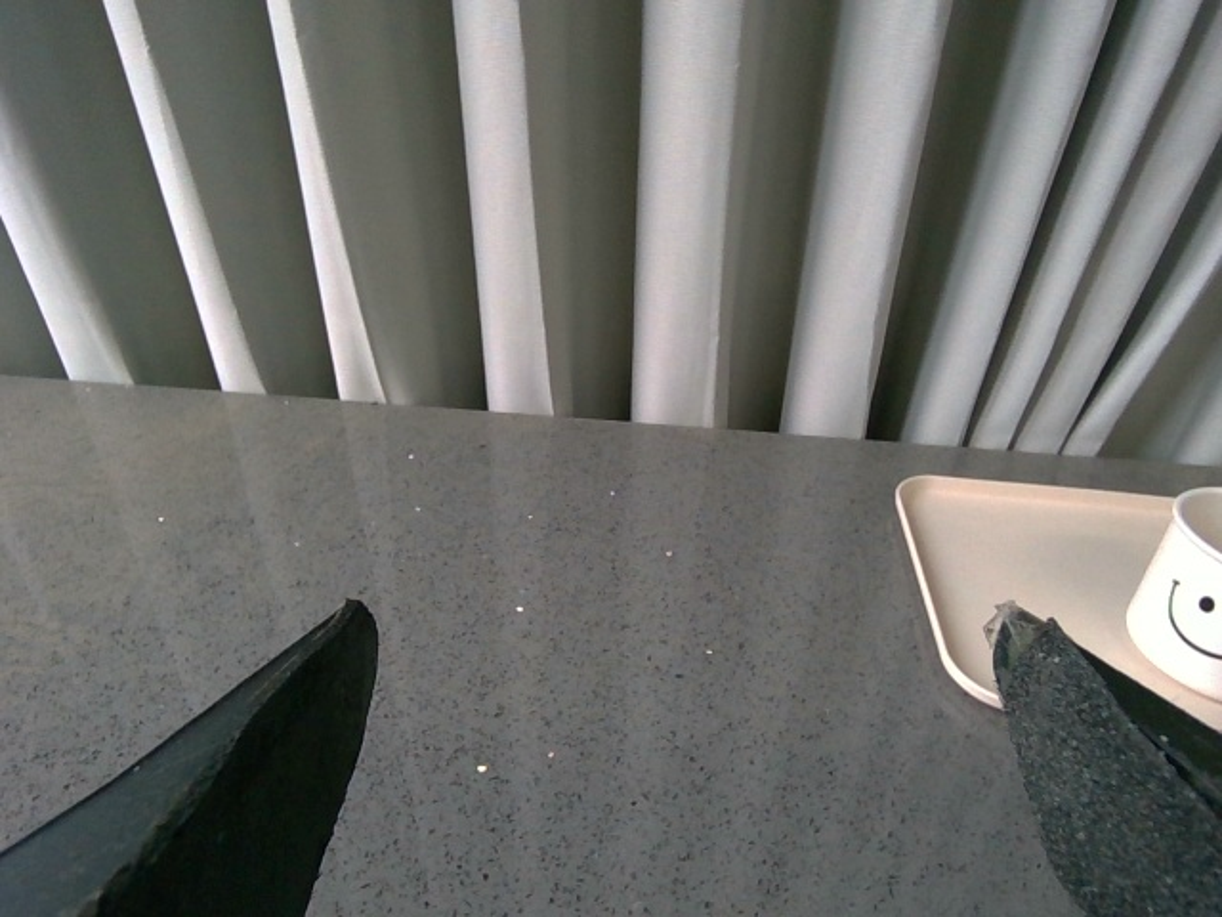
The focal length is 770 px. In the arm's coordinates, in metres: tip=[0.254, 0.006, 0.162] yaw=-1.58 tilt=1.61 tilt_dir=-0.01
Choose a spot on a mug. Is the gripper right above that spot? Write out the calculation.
Mug: at (1173, 616)
Where the gripper would land: below the picture
Gap right in the picture: about 0.303 m
Gap up in the picture: about 0.245 m
Picture right, in the arm's axes = (cos(yaw), sin(yaw)) = (cos(-1.58), sin(-1.58)) = (-0.009, -1.000)
Picture up, in the arm's axes = (-sin(yaw), cos(yaw)) = (1.000, -0.009)
Move = gap right * picture right + gap up * picture up = 0.303 * (-0.009, -1.000) + 0.245 * (1.000, -0.009) = (0.242, -0.305) m
Target = tip + move = (0.254, 0.006) + (0.242, -0.305) = (0.496, -0.299) m
Length of the move = sqrt(0.242^2 + (-0.305)^2) = 0.389 m
Lined up (within 0.02 m)? 0.389 >= 0.02, so no
